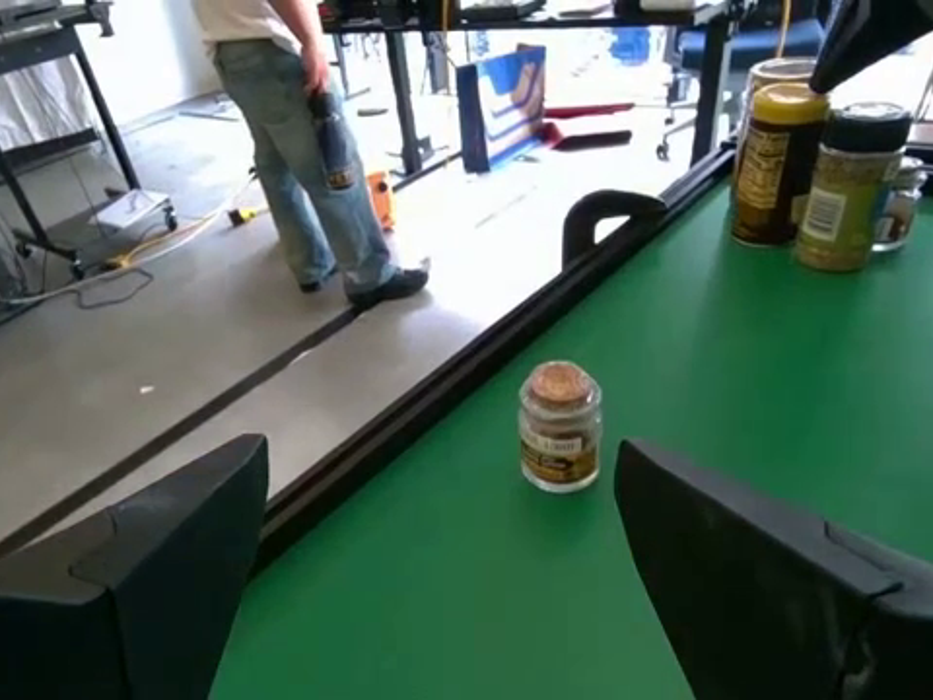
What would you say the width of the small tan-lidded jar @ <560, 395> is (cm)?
3.9 cm.
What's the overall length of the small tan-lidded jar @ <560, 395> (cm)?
6.7 cm.
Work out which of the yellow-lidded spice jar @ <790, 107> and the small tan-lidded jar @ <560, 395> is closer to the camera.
The small tan-lidded jar.
